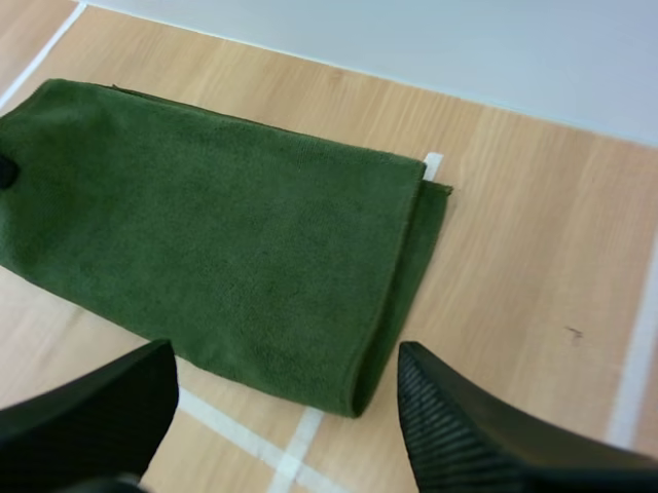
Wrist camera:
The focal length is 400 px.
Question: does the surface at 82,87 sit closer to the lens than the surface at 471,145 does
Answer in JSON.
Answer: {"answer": false}

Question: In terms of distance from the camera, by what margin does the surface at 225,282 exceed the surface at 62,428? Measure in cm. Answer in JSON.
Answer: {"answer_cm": 21.8}

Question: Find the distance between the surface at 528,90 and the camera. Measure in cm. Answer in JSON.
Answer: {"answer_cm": 30.7}

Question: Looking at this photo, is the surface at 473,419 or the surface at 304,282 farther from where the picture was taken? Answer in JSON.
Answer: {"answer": "surface at 304,282"}

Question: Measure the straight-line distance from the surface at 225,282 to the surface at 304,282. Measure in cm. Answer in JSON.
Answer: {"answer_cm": 5.8}

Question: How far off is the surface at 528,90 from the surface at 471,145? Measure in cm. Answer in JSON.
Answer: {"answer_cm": 6.2}

